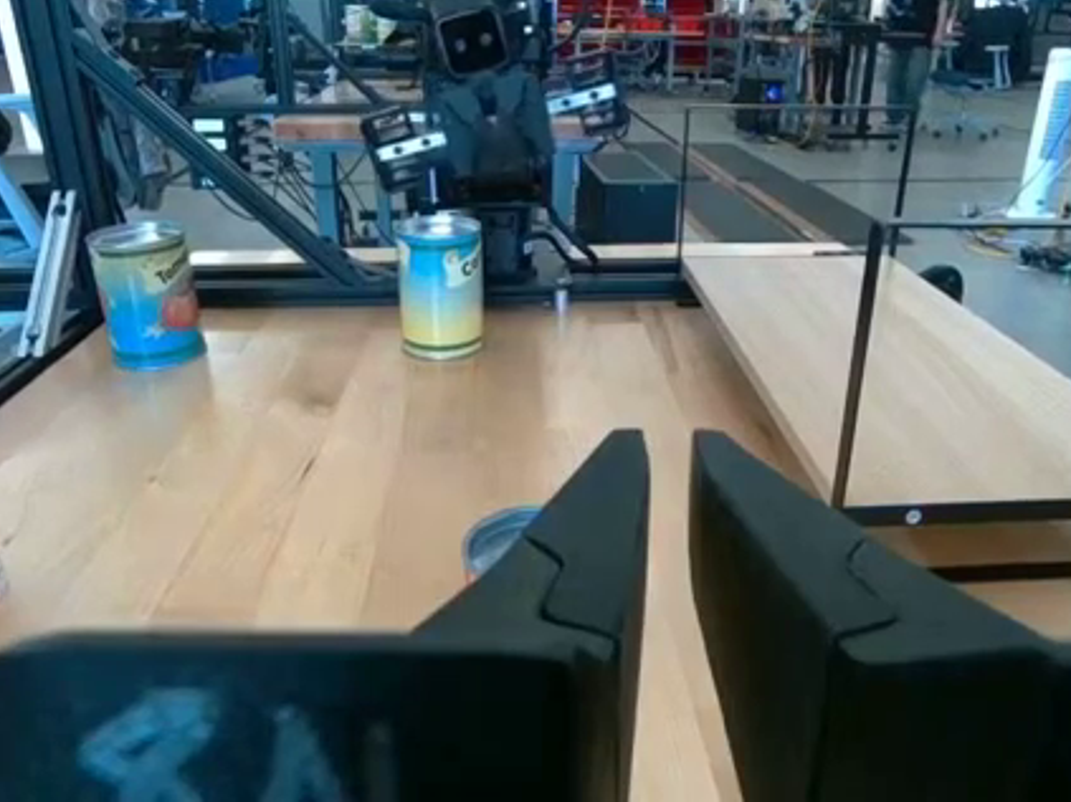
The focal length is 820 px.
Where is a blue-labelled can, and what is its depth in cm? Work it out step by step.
Position in the image: (439, 241)
Endpoints: (438, 216), (445, 357)
Apparent size = sqrt((445 - 438)**2 + (357 - 216)**2) = 141 px
Physical size ~ 11.1 cm
Depth = focal length * physical size / apparent size = 820 * 11.1 / 141 = 64.6 cm
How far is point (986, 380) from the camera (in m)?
0.510
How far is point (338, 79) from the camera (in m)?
2.314
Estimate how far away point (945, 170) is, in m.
5.158
